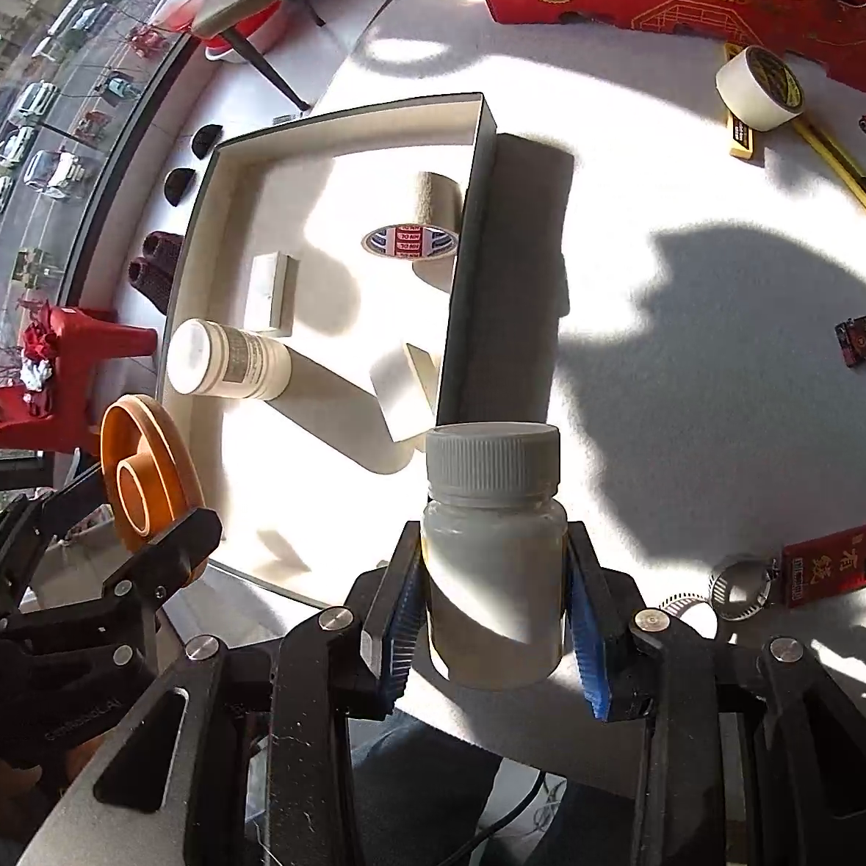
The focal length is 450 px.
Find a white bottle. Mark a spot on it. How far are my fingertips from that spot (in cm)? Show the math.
Where the fingertips would meet: at (498, 542), depth ~ 12.9 cm
White bottle: at (494, 576), depth ~ 9.3 cm
Ahead = object depth - fingertip depth = 9.3 - 12.9 = -3.6 cm
Right of the fingertips ~ -0.1 cm
Down from the fingertips ~ -0.3 cm
Straight-line distance = sqrt(ahead**2 + right**2 + down**2) = sqrt((-3.6)**2 + (-0.1)**2 + (-0.3)**2) = 3.6 cm
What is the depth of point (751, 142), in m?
0.193
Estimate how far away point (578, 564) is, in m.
0.097
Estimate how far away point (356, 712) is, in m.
0.064
